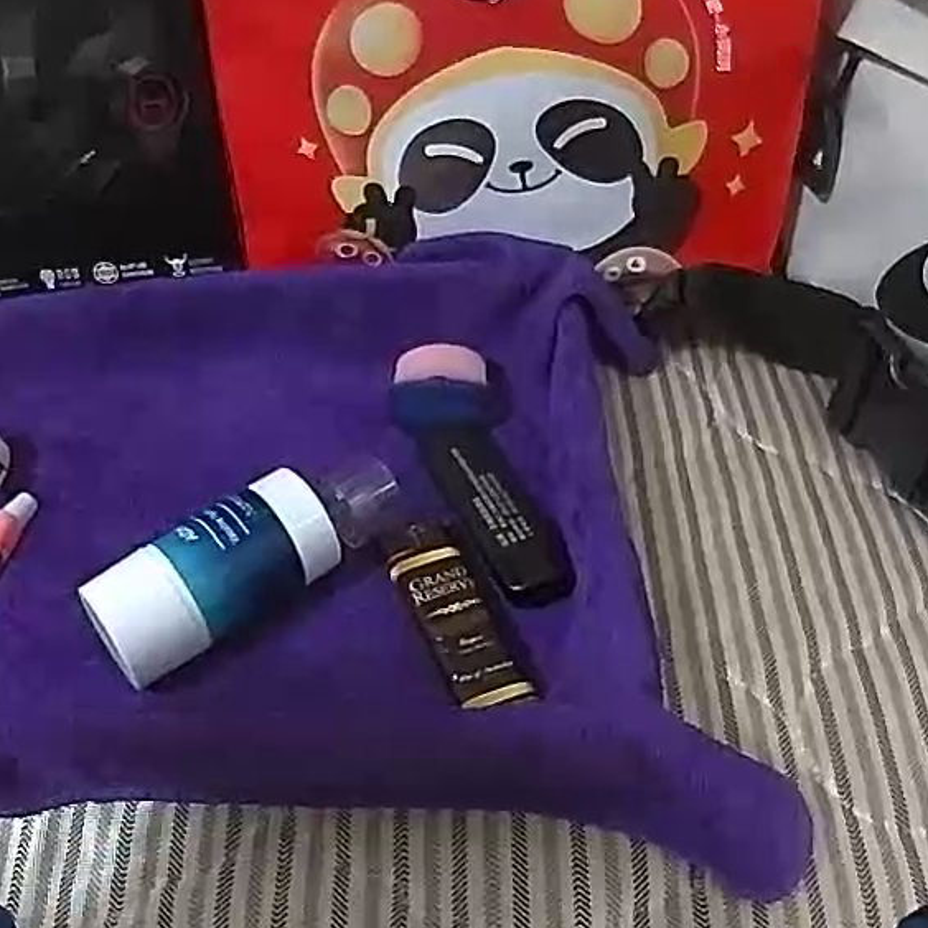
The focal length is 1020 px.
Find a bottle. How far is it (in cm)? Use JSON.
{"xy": [272, 538], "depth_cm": 29.5}
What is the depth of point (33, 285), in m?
0.427
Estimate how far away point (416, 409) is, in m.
0.357
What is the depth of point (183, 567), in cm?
28.4
